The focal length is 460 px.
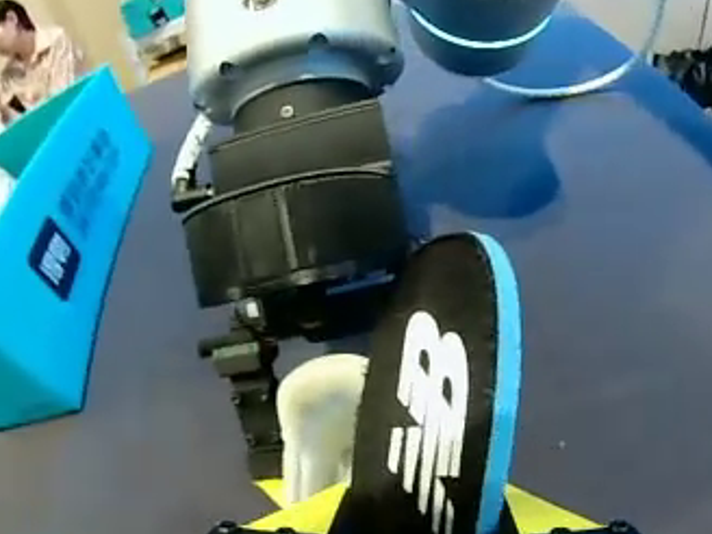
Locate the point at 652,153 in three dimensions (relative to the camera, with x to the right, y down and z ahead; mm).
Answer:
(264, -112, 347)

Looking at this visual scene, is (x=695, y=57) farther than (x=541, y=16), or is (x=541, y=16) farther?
(x=695, y=57)

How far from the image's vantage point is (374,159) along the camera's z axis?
158 millimetres

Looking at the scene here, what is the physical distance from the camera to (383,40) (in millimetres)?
168

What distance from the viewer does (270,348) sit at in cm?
20.7

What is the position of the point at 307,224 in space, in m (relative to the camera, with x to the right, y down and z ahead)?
(-0.013, -0.011, 0.117)

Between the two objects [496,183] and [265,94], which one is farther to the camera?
[496,183]

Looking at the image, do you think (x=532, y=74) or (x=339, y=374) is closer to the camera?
(x=339, y=374)

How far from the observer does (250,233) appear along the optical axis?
0.12 metres

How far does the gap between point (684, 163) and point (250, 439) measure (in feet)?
1.34

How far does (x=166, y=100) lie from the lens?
2.210 ft

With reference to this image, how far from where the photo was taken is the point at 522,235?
0.32 meters

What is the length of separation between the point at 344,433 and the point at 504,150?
314 millimetres

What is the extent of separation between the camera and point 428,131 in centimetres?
42.8

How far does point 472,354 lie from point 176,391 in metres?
0.27

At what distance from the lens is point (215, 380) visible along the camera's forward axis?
0.988 ft

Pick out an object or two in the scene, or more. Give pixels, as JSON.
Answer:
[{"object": "insole", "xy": [430, 498]}]

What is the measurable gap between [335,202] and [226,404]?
8.41 inches
